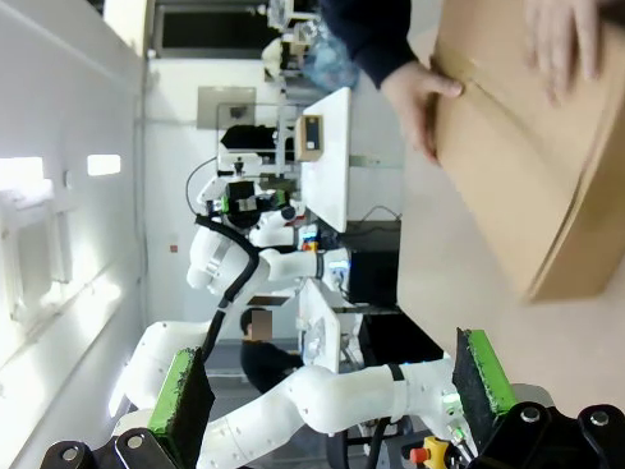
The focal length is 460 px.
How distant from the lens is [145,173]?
530.9 cm

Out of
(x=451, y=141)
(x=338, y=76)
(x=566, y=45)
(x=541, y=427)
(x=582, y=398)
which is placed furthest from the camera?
(x=338, y=76)

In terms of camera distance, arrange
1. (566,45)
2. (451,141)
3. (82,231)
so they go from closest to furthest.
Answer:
(566,45) → (451,141) → (82,231)

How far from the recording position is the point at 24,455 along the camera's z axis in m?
2.296

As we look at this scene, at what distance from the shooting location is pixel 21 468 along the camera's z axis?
2.203 metres

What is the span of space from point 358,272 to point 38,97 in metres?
2.499

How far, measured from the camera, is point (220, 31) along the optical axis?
17.012 ft

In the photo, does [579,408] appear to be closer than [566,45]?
No

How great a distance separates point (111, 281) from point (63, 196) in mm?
1359

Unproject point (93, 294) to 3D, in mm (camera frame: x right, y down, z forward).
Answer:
(-1941, 529, 3819)

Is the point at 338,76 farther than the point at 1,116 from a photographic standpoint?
Yes

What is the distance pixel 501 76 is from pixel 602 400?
14.21 inches

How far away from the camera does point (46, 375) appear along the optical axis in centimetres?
275.1

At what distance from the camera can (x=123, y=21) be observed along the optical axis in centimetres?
474.8

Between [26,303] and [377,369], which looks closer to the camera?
[377,369]

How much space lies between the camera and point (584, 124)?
32.6cm

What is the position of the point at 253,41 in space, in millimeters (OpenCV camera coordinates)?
(-704, -2319, 5260)

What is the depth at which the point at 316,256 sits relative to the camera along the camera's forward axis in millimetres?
2094

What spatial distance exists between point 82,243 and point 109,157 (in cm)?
108.8

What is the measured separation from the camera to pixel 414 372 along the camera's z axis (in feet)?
2.999

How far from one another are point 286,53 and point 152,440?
557.2cm

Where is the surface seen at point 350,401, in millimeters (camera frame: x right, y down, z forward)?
(70, 303, 809)

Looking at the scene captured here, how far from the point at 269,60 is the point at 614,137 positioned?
534.5 cm
